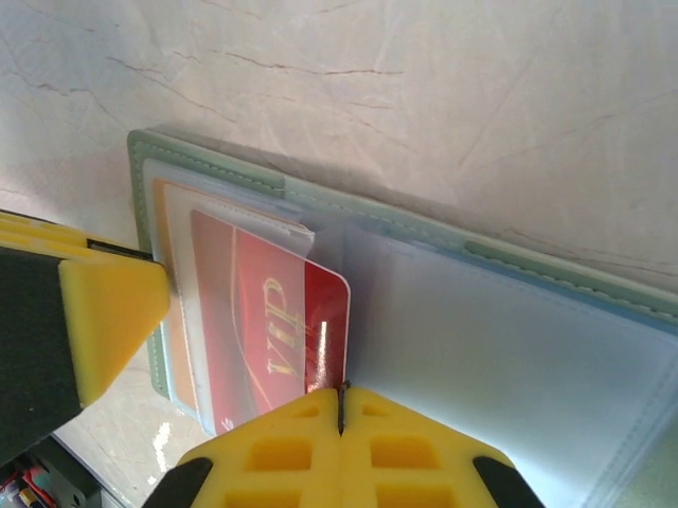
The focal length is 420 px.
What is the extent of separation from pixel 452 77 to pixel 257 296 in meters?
0.070

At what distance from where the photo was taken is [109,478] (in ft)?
0.809

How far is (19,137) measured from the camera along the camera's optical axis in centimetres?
15.8

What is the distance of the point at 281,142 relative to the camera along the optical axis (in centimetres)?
9.9

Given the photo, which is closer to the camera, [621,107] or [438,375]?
[621,107]

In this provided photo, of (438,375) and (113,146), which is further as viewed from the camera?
(113,146)

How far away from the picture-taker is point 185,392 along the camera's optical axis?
0.507 feet

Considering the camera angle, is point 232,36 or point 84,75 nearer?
point 232,36

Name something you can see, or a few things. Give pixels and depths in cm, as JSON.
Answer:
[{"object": "tabletop", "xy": [477, 85], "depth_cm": 7.4}, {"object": "open card holder", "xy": [530, 349], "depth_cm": 8.1}, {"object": "red card", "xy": [281, 318], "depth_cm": 10.9}]

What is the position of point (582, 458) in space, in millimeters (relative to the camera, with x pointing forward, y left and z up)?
(84, -50, -41)

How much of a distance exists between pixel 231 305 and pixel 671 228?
3.98 inches

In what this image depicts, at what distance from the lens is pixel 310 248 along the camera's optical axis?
0.099 m

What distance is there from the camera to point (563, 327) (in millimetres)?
77

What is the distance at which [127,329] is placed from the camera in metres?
0.107

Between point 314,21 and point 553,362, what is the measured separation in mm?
83

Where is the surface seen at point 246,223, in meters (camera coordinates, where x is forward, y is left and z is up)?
(0.106, 0.022, 0.008)

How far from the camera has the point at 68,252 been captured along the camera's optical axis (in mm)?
99

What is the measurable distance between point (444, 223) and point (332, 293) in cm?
2.9
